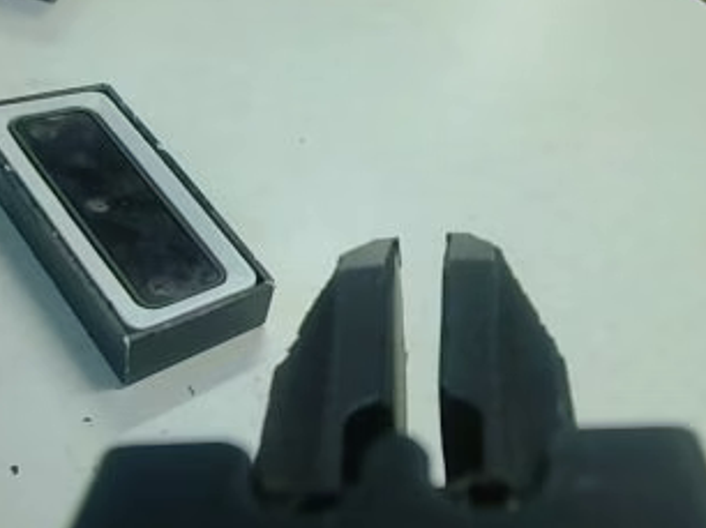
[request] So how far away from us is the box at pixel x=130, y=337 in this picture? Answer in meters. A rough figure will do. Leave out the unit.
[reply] 0.19
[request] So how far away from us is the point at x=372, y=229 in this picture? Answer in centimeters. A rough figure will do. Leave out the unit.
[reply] 28
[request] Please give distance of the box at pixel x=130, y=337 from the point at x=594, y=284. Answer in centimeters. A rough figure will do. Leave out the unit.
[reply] 19
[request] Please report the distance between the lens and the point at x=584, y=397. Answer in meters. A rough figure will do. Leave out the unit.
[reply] 0.25
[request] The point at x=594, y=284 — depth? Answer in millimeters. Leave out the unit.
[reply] 292
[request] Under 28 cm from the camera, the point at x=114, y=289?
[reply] Yes.
